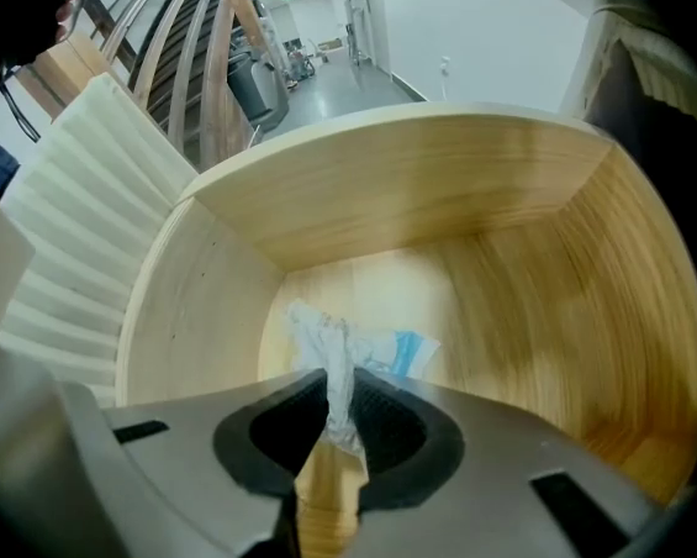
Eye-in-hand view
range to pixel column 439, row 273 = 135 millimeters
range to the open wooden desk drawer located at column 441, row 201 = 106 millimeters
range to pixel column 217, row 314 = 97 millimeters
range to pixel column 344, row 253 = 148 millimeters
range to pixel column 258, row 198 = 84 millimeters
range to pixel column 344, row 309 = 142 millimeters
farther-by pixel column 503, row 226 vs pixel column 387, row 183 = 43 millimeters
